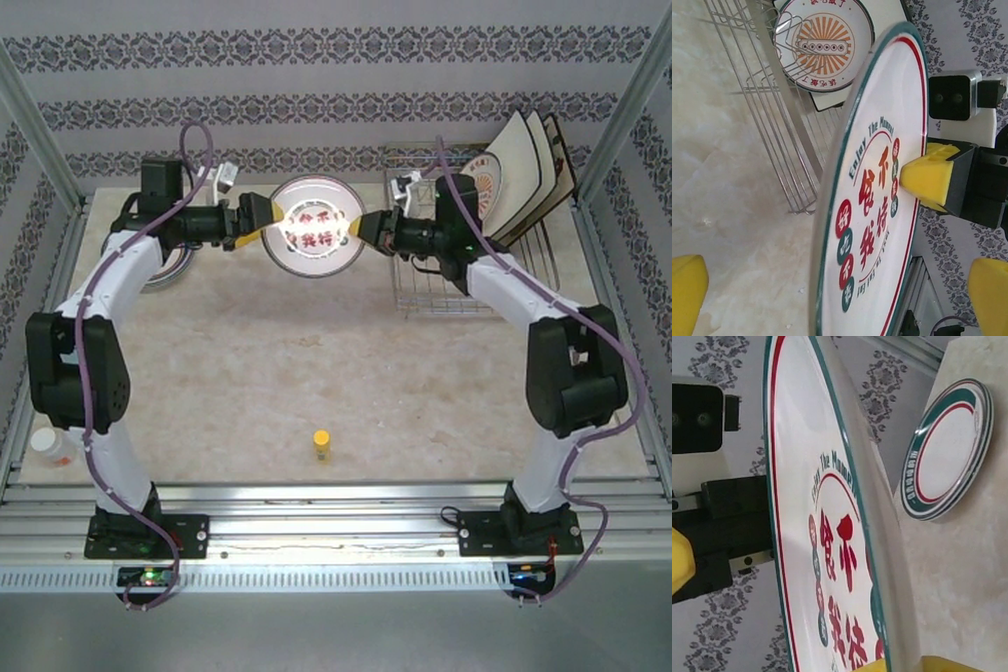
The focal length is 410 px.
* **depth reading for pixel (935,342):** 717 mm
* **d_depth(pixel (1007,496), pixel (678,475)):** 157 mm
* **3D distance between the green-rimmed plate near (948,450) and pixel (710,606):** 486 mm
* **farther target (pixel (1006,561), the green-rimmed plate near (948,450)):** the green-rimmed plate near (948,450)
